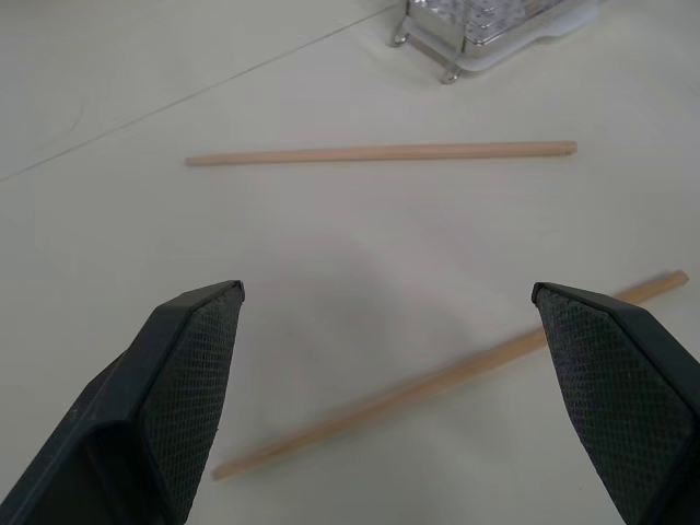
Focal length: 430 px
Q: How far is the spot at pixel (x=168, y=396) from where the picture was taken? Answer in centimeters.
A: 6.4
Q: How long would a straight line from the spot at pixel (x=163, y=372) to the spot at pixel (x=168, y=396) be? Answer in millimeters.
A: 4
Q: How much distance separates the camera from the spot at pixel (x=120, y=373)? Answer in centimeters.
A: 6.2
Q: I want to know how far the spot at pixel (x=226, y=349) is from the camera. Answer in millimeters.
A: 92
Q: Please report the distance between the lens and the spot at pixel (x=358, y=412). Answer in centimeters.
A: 16.1
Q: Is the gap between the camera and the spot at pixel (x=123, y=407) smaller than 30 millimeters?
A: no
